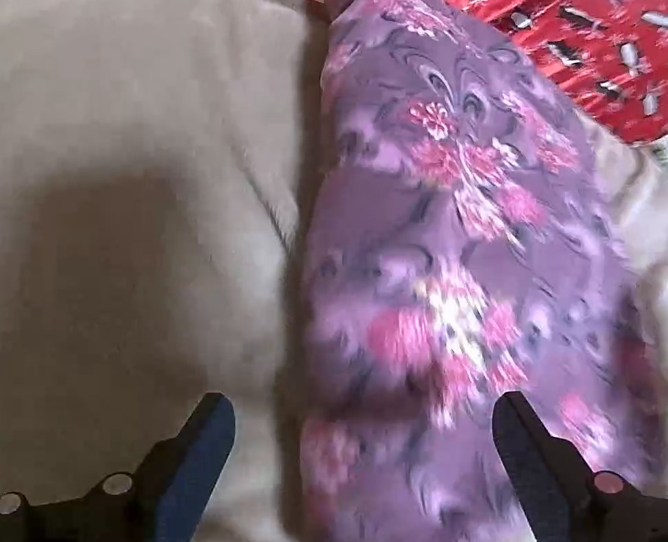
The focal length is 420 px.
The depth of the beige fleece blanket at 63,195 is 14.1cm.
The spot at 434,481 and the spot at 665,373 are 23.6cm apart.
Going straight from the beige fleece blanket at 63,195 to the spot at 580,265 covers 23.7cm.
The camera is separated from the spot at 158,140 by 16.1cm.
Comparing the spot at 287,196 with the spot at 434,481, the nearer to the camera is the spot at 434,481.
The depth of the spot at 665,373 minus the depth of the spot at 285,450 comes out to 9.7cm.
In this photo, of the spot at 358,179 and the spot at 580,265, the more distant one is the spot at 580,265.
